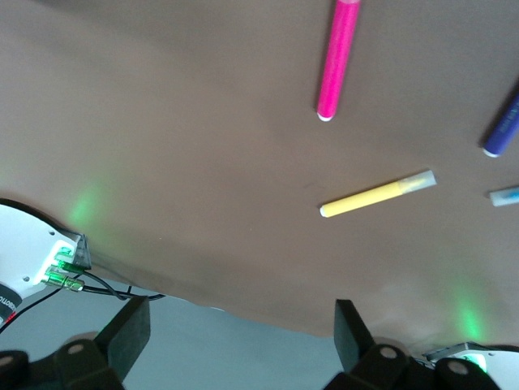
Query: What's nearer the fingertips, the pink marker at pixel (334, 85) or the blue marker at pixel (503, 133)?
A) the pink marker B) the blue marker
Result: A) the pink marker
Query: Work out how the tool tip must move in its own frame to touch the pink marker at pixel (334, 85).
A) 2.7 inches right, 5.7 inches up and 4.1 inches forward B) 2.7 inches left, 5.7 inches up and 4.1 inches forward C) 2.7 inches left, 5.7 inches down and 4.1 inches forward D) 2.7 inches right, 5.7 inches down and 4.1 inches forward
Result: A) 2.7 inches right, 5.7 inches up and 4.1 inches forward
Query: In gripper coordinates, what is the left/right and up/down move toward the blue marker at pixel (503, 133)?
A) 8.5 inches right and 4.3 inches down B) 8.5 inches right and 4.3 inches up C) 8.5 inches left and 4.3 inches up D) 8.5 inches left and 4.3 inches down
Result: B) 8.5 inches right and 4.3 inches up
